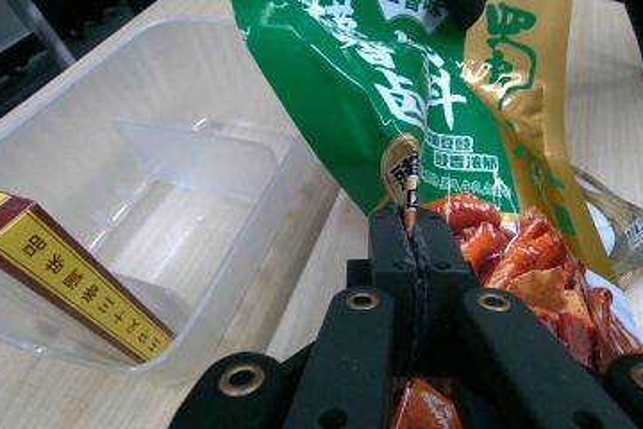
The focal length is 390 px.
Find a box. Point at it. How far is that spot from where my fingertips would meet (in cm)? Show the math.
Where the fingertips would meet: pixel (403, 240), depth ≈ 11.4 cm
Box: pixel (159, 156), depth ≈ 28.6 cm
Forward = object depth − fingertip depth = 28.6 − 11.4 = 17.2 cm
Right of the fingertips ≈ -16.6 cm
Down from the fingertips ≈ -5.1 cm
Straight-line distance = √(forward² + right² + down²) = √(17.2² + (-16.6)² + (-5.1)²) = 24.4 cm
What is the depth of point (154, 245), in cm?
27.6
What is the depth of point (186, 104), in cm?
33.5
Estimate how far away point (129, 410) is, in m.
0.211
